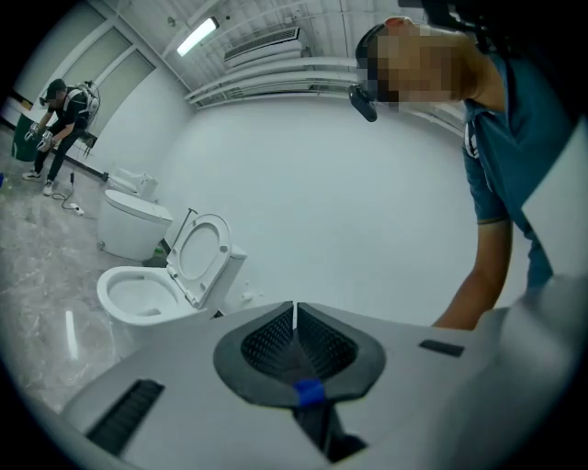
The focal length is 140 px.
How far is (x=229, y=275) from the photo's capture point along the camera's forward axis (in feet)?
2.17

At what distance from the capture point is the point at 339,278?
845mm

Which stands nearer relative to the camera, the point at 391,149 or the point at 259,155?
the point at 391,149

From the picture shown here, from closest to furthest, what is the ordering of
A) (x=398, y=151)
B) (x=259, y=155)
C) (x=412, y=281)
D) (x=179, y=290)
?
(x=179, y=290) < (x=412, y=281) < (x=398, y=151) < (x=259, y=155)

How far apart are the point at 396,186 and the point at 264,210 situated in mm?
1042

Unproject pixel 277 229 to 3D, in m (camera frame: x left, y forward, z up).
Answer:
(0.120, 1.044, 0.042)

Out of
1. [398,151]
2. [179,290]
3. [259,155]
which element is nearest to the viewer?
[179,290]

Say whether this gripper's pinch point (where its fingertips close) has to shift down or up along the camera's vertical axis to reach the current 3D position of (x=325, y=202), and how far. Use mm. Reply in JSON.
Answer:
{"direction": "up", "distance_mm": 288}

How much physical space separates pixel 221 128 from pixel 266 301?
2.48 meters

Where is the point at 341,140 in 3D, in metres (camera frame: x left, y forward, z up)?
(-0.435, 1.078, 0.845)

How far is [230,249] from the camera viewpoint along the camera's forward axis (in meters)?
0.60

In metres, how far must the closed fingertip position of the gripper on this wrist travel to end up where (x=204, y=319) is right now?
0.83

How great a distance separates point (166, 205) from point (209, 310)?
2.01m

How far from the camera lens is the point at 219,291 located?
63.9 centimetres

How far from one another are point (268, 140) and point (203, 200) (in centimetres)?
97.2

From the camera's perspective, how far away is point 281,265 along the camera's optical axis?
3.193 ft

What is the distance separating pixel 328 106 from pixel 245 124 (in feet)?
3.59

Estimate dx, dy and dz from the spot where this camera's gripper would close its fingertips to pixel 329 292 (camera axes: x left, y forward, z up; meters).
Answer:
(-0.227, 0.733, -0.320)

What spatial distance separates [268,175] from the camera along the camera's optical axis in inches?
46.53

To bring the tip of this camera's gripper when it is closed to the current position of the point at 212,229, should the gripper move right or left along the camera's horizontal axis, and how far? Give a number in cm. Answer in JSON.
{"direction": "left", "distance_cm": 42.0}

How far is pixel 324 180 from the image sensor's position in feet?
3.36

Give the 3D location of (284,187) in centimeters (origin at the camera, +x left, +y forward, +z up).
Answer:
(7.0, 110.6, 38.5)

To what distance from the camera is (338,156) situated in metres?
1.04

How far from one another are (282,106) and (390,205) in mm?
1825

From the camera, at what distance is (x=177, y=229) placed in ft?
4.69

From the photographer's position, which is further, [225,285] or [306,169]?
[306,169]
